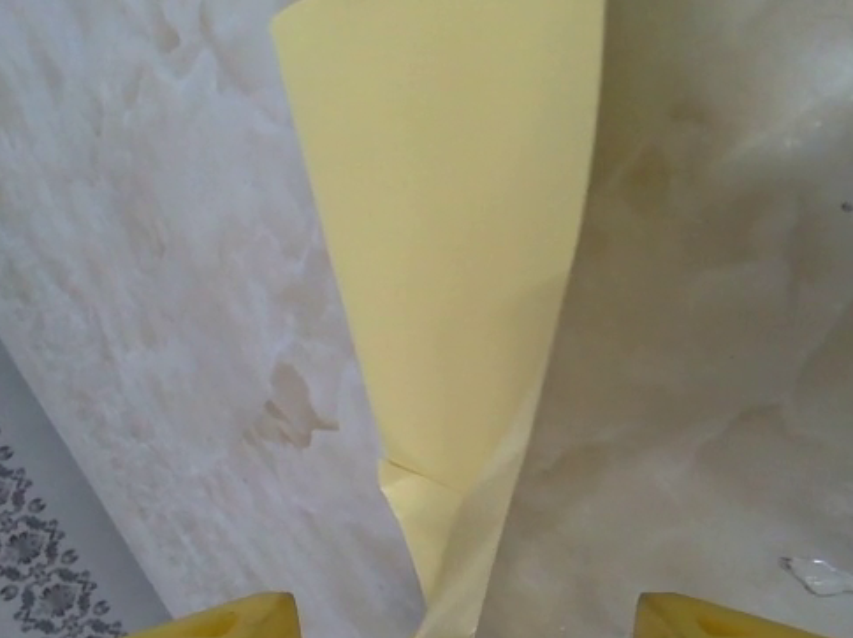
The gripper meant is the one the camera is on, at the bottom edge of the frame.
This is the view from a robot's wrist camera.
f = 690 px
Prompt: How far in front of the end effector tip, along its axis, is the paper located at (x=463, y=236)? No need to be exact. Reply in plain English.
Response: The paper located at (x=463, y=236) lies ahead of the gripper tips, along the gripper axis, by 55 mm.

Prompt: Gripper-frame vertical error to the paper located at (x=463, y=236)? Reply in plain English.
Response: The up/down move of the end effector in its own frame that lines it up with the paper located at (x=463, y=236) is 39 mm up.

